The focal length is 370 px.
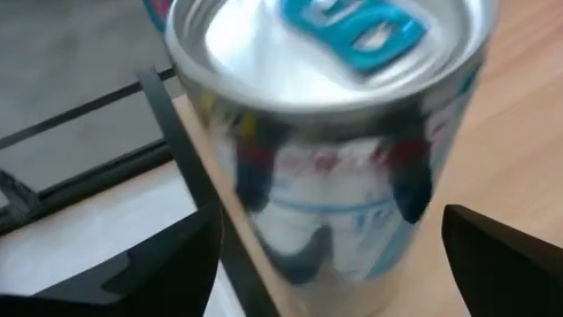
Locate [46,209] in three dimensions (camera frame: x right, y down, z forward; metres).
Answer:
(-0.240, 0.052, 0.386)

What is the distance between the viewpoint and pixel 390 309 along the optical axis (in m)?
0.155

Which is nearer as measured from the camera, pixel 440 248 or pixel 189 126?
pixel 440 248

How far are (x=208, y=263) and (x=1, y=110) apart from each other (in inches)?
83.04

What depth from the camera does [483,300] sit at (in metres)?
0.085

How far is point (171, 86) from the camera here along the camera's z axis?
218 millimetres

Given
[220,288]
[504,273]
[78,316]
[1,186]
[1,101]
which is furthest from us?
[1,101]

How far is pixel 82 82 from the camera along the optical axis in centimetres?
179.4

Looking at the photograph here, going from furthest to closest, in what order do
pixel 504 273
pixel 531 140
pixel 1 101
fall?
pixel 1 101
pixel 531 140
pixel 504 273

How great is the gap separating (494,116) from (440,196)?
0.212 ft

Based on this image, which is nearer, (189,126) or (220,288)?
(189,126)

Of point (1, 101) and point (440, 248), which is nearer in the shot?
point (440, 248)

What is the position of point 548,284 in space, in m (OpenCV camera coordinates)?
(0.048, 0.023, 0.065)

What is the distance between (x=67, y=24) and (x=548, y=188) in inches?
96.37

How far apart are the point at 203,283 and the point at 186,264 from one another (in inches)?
0.51

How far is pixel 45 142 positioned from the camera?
5.261ft

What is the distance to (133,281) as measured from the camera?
6.3 centimetres

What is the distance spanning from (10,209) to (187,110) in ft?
0.899

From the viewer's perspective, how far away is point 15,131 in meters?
1.667

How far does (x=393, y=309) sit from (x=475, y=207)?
0.065 meters

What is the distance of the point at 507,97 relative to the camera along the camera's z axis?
0.697ft

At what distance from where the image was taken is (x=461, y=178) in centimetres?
18.6

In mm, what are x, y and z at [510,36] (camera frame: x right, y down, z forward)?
(154, -82, 241)
